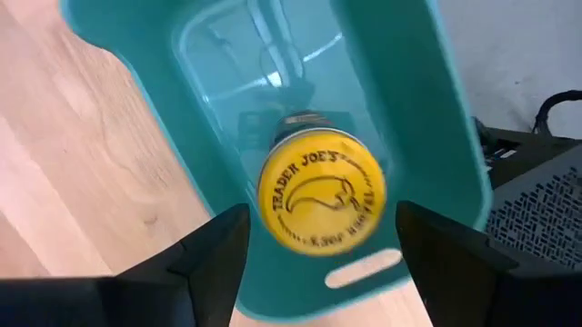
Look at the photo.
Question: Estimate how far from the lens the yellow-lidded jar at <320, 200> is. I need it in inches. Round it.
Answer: 4in

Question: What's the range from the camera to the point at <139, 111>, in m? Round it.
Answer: 0.21m

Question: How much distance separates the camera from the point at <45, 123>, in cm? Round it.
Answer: 21cm

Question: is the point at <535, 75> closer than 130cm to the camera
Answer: yes

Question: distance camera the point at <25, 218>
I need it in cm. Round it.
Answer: 23cm

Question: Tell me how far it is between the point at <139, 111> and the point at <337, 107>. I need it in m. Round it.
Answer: 0.14m

